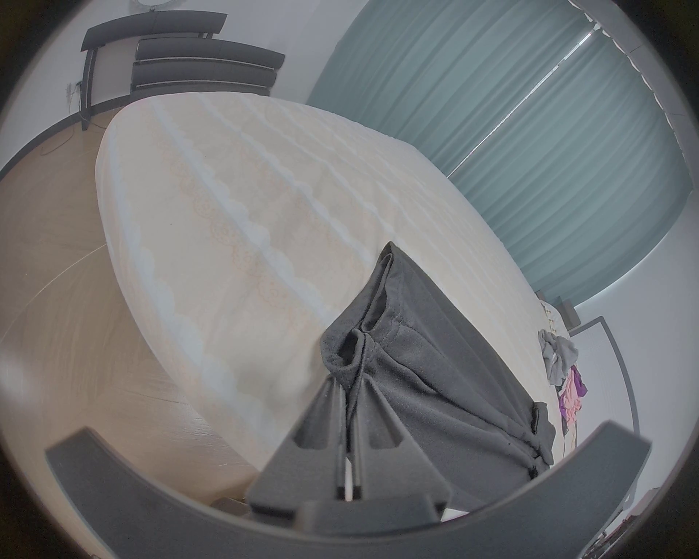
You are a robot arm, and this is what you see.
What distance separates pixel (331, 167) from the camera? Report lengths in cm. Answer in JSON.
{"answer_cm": 23.9}

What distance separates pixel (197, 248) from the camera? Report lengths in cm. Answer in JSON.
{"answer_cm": 10.3}

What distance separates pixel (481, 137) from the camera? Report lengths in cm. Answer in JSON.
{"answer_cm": 100.8}

